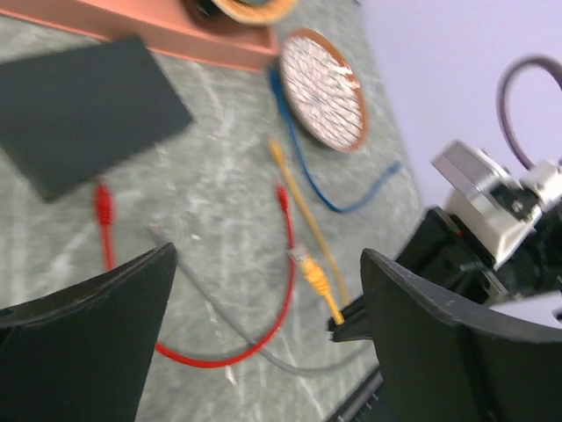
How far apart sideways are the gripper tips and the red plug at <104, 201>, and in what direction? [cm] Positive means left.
14.5
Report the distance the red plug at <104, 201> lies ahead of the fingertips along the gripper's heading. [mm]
109
